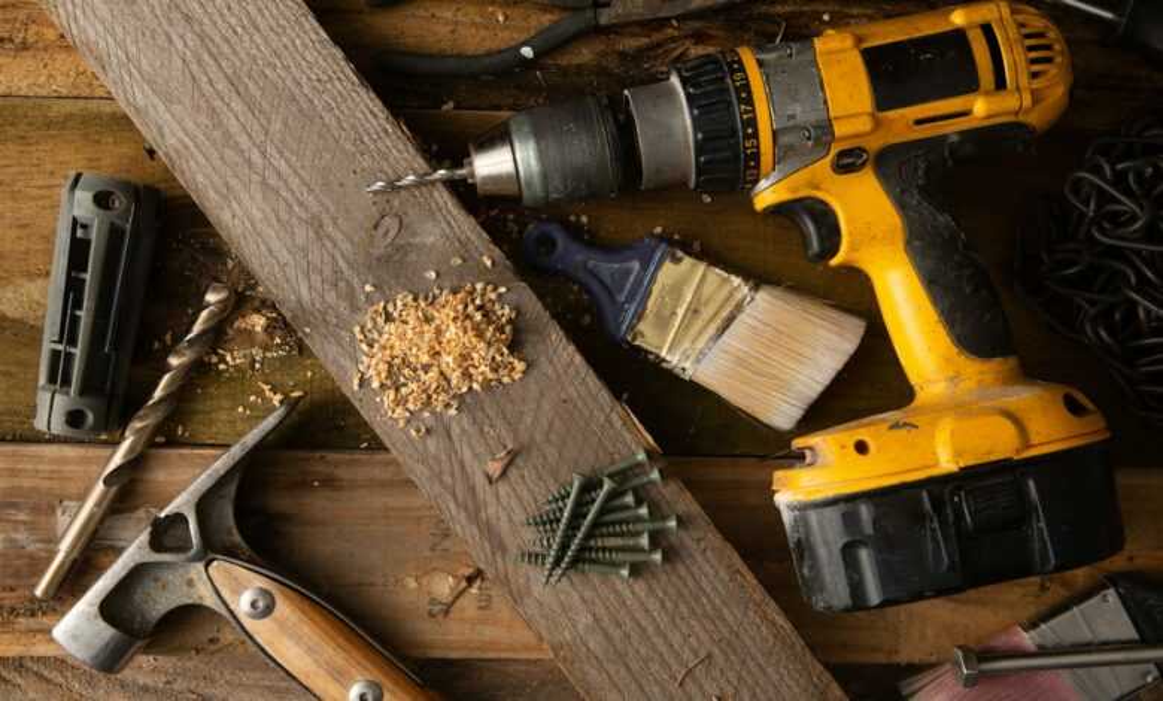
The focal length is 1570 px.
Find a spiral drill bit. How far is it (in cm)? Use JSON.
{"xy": [137, 436], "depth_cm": 62.6}
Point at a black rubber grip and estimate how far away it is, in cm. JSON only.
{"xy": [944, 234], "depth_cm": 60.6}
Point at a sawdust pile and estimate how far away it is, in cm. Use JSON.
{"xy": [437, 348], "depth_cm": 61.1}
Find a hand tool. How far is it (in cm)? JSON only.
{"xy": [707, 321], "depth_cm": 63.8}
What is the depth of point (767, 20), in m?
0.660
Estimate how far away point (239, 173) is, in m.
0.615
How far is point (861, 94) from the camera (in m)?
0.590
